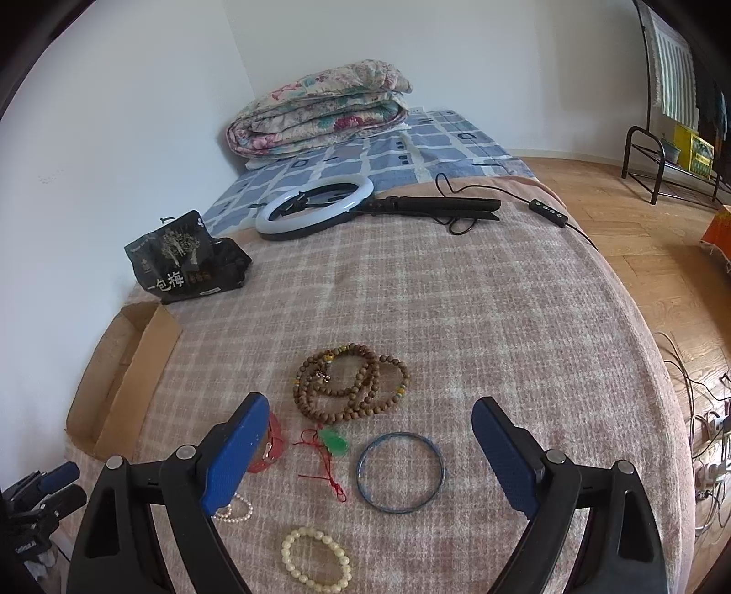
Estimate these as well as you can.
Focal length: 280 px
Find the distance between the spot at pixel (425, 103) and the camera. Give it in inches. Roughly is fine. roughly 45 in
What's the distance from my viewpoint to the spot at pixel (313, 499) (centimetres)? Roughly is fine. roughly 20 cm
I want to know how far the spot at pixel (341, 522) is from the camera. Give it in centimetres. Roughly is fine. roughly 18 cm
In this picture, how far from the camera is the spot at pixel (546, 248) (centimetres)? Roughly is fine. roughly 32 cm
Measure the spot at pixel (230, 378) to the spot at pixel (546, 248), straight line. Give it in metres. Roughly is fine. roughly 0.44 m
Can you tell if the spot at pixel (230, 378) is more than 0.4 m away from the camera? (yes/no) no
